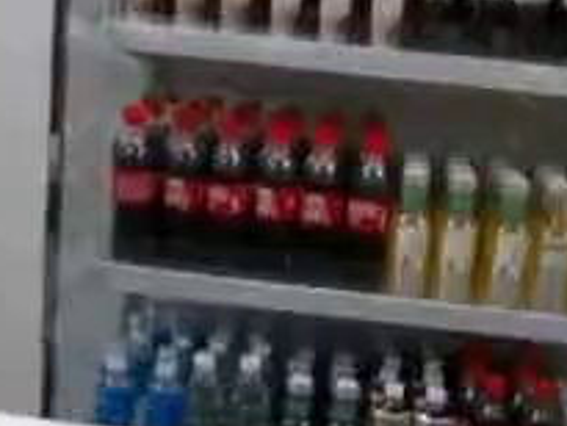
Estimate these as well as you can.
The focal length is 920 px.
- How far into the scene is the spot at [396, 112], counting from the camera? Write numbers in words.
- one hundred sixty-six centimetres
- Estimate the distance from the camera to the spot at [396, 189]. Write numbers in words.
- one hundred forty centimetres
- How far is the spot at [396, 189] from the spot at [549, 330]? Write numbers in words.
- thirty-one centimetres
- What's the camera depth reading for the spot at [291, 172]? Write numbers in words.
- one hundred thirty-nine centimetres
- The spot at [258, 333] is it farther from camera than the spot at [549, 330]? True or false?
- true
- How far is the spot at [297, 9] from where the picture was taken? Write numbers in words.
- one hundred thirty-nine centimetres
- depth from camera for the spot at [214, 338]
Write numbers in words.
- one hundred fifty-one centimetres
